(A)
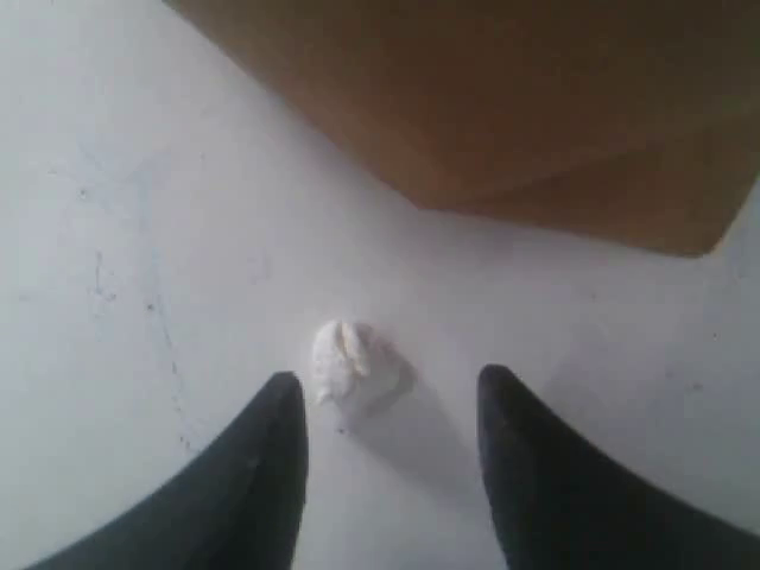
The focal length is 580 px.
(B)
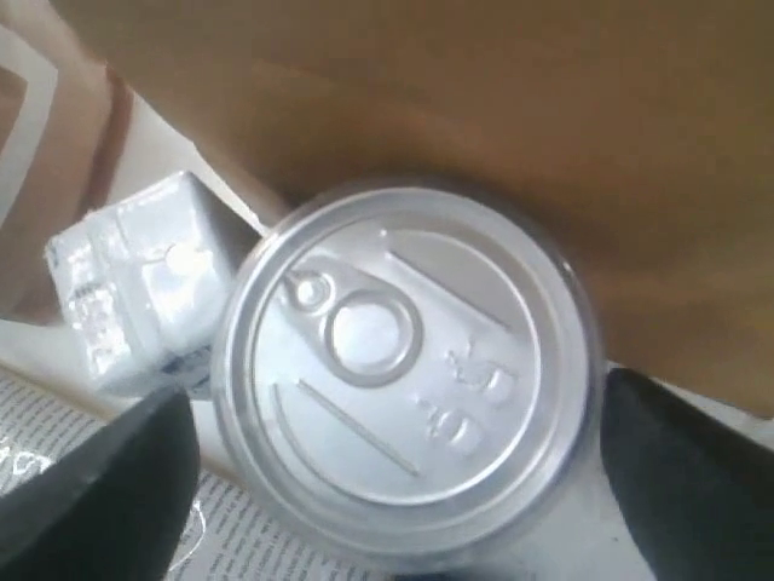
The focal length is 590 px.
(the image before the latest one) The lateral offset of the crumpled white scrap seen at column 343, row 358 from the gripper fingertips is 0.6 inches left.
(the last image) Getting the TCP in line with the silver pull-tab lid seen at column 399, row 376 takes 0.0 inches right and 0.6 inches up.
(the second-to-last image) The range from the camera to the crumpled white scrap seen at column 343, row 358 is 5.7 inches.
